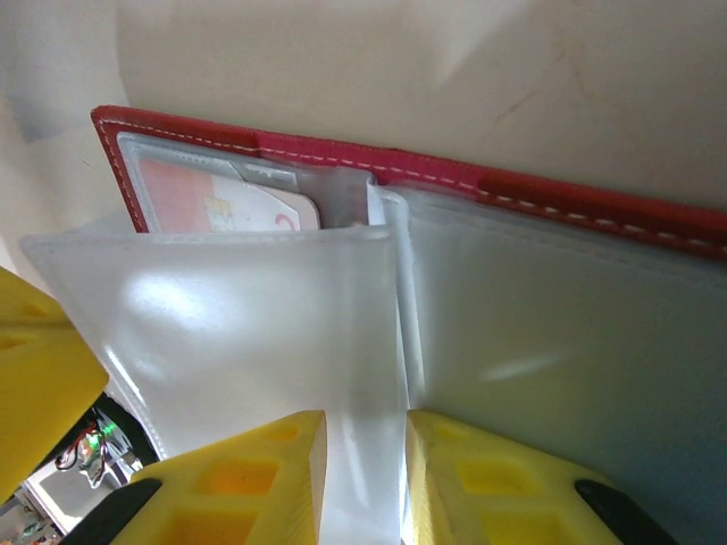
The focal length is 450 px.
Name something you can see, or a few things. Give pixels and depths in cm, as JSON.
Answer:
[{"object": "holder", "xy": [545, 193], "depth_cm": 5.3}]

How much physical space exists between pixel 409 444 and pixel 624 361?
0.148ft

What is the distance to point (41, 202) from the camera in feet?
0.629

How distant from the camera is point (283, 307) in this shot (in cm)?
8.4

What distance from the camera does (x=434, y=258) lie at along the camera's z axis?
67 mm

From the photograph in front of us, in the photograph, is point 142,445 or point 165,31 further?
point 142,445

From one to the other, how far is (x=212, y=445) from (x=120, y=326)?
4.2 cm

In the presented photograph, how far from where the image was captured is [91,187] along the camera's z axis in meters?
0.148

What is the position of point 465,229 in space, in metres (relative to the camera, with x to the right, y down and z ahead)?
(0.014, -0.006, 0.062)

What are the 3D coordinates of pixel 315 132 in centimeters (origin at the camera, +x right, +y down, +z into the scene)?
(-0.8, -2.3, 7.4)

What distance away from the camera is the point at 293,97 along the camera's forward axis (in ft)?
0.242

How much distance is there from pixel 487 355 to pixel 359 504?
0.061 meters

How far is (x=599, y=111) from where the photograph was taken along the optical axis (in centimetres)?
4.8

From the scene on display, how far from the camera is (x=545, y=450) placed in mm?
73

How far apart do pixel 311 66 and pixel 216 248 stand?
0.035 metres

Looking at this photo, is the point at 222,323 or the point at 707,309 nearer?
the point at 707,309

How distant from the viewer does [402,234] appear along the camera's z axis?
0.221 feet

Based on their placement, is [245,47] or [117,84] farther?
[117,84]
